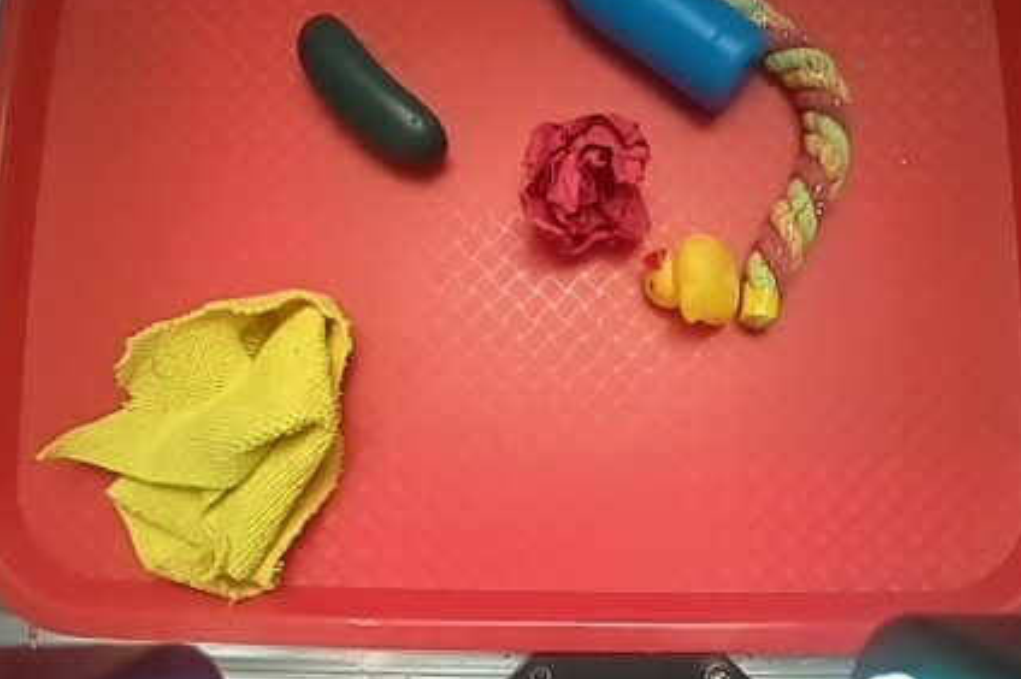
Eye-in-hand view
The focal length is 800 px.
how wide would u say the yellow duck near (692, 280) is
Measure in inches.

approximately 1.3 inches

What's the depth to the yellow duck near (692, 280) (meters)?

approximately 0.271 meters

